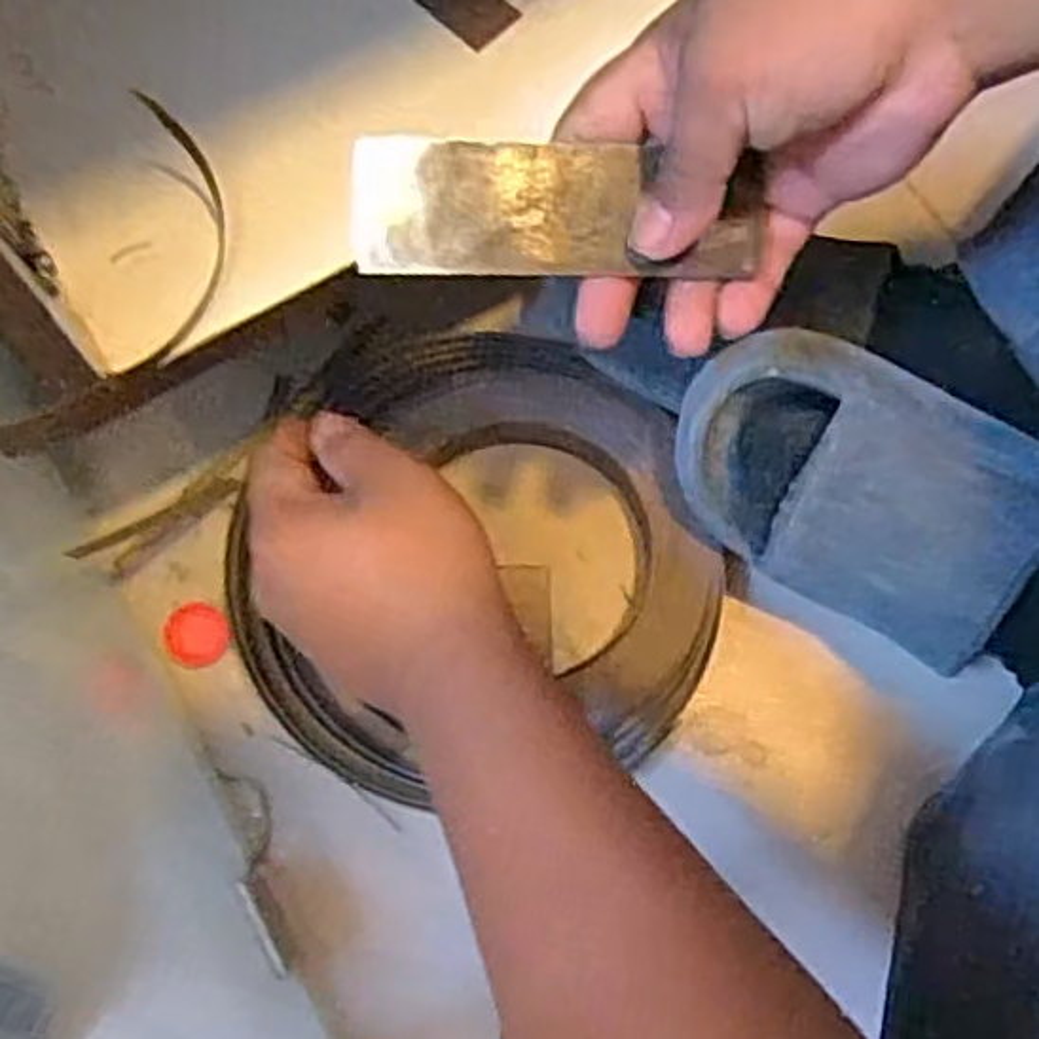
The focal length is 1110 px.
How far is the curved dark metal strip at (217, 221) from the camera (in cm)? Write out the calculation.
Opposite edges: (148, 94), (160, 363)
True span across the view: about 10.6 cm
Span in the image = sqrt((160 - 148)^2 + (363 - 94)^2) = 269 px
Distance = focal length * true span / span in the image = 1110 * 10.6 / 269 = 43.7 cm
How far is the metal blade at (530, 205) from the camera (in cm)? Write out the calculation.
Opposite edges: (350, 205), (762, 207)
True span across the view: about 13.5 cm
Span in the image = sqrt((762 - 350)^2 + (207 - 205)^2) = 412 px
Distance = focal length * true span / span in the image = 1110 * 13.5 / 412 = 36.4 cm
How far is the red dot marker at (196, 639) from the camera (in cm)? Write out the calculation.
Opposite edges: (196, 601), (196, 669)
True span across the view: about 3.3 cm
Span in the image = 669 - 601 = 68 px
Distance = focal length * true span / span in the image = 1110 * 3.3 / 68 = 53.9 cm
